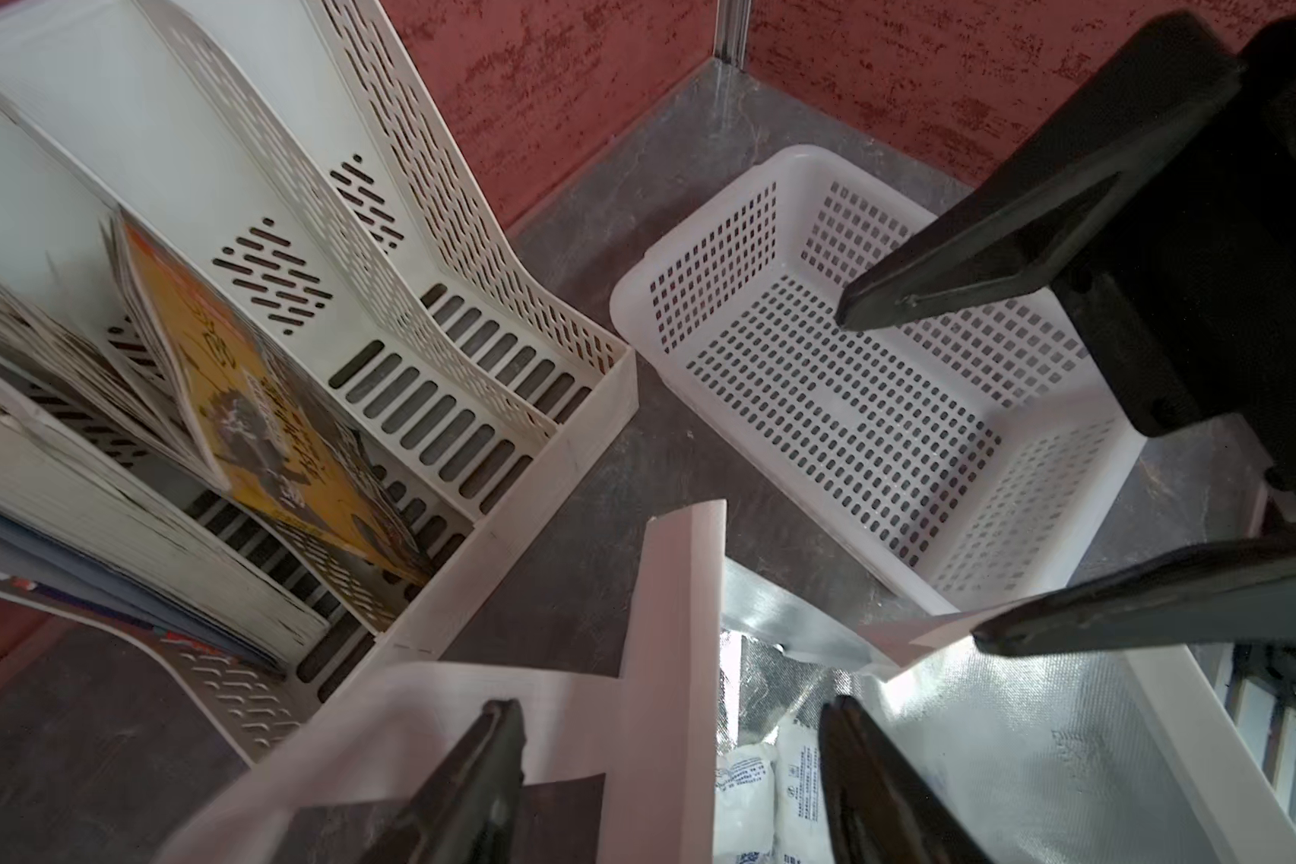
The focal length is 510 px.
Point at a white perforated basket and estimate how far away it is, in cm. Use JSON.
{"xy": [948, 437], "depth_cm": 45.9}
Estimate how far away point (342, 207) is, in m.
0.303
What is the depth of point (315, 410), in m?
0.363
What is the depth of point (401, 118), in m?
0.354
